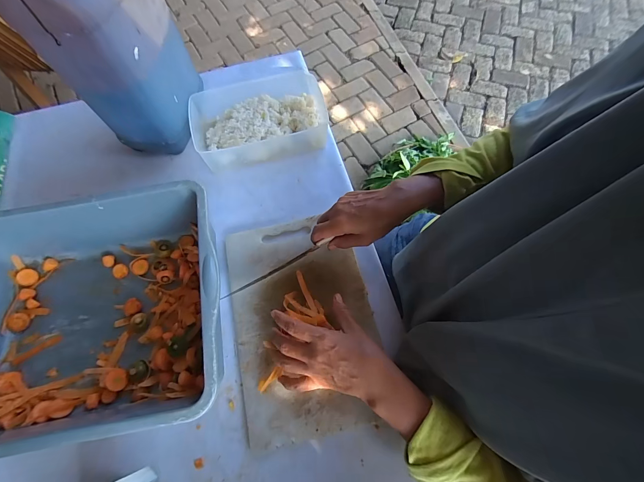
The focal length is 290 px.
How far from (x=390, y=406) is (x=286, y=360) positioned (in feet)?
0.409

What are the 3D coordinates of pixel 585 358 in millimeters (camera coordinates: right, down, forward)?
(155, 69, 179)

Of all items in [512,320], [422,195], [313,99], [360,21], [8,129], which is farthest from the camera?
[360,21]

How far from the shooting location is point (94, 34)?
317 millimetres

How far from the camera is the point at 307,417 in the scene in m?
0.372

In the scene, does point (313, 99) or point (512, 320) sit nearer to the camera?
point (512, 320)

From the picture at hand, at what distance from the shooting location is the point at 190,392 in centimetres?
34.6

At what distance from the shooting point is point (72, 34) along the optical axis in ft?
1.027

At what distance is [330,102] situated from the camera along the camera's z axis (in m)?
1.544

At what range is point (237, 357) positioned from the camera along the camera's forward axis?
0.406 metres

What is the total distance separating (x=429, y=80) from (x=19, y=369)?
1.916 m

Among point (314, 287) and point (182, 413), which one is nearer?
point (182, 413)

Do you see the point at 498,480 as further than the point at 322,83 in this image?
No

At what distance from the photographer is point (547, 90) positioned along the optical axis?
5.139 ft

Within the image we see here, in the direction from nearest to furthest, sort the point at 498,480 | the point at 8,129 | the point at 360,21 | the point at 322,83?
the point at 498,480
the point at 8,129
the point at 322,83
the point at 360,21

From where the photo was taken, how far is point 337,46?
1.680 m

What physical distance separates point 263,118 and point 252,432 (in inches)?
18.81

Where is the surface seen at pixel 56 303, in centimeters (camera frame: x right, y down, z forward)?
(-39.4, 9.3, 42.7)

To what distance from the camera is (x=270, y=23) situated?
5.847 ft

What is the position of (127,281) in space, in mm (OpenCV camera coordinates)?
(-295, 61, 438)

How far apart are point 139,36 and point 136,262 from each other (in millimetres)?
307

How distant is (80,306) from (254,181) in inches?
12.67

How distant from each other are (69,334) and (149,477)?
240mm
